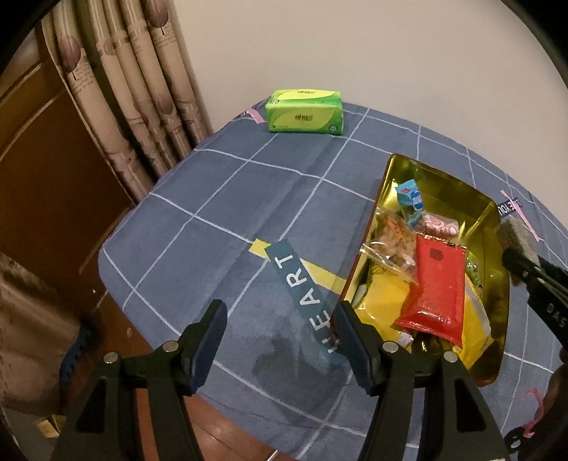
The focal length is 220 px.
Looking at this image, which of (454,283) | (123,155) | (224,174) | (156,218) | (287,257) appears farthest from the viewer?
(123,155)

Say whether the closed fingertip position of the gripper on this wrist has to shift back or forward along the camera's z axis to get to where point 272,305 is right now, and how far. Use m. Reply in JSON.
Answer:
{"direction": "forward", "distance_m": 0.068}

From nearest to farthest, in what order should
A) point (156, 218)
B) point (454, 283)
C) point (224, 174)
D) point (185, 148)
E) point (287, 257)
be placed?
1. point (454, 283)
2. point (287, 257)
3. point (156, 218)
4. point (224, 174)
5. point (185, 148)

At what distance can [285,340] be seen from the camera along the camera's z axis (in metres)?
0.180

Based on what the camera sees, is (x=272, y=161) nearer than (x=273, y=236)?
No

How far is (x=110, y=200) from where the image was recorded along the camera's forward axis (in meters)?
0.585

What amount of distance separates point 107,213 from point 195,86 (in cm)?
56.6

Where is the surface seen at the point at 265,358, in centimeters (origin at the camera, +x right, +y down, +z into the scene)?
(-1.3, 10.0, 17.3)

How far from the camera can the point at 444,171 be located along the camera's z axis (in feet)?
0.920

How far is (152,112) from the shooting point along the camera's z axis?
53.8 cm

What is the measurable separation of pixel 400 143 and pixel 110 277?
520 millimetres

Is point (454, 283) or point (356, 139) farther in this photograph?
point (356, 139)

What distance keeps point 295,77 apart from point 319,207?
1.395 ft

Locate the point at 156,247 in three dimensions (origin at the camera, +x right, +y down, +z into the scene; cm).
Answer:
(-16.1, 0.4, 25.0)

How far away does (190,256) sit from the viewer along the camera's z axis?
0.780 ft

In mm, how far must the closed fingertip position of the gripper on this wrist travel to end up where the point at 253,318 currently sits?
75

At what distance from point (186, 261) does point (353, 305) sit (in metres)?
0.185

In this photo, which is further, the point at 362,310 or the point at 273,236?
the point at 273,236

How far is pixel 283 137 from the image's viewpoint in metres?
0.352

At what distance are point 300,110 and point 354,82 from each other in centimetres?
21.1

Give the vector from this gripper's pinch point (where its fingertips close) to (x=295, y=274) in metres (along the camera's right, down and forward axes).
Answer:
(0.015, -0.005, 0.083)

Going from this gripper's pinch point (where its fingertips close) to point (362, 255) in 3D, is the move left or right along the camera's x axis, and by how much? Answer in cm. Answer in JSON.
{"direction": "right", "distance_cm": 6.6}

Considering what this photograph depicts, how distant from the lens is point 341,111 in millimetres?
300

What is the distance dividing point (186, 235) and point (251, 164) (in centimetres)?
14.6

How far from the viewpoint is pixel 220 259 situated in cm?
23.1

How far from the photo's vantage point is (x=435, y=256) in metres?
0.163

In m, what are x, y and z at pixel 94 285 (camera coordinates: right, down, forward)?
(-0.849, 0.188, 0.714)
